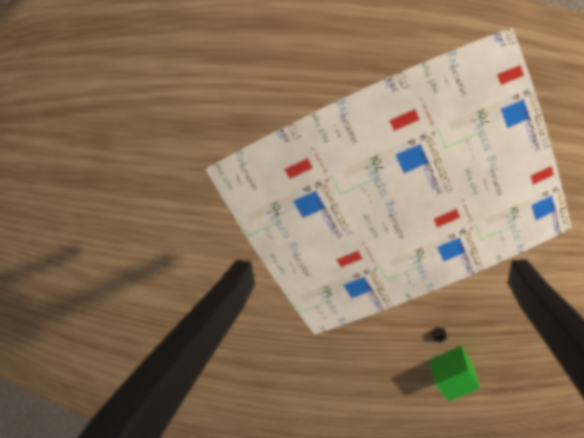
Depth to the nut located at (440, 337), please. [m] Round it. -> 0.38m
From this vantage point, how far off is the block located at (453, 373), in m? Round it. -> 0.36m
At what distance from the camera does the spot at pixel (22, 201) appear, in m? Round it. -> 0.42m
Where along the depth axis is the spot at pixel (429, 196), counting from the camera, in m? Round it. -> 0.32m
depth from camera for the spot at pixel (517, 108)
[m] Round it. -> 0.27m
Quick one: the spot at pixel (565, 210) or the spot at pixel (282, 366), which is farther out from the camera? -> The spot at pixel (282, 366)
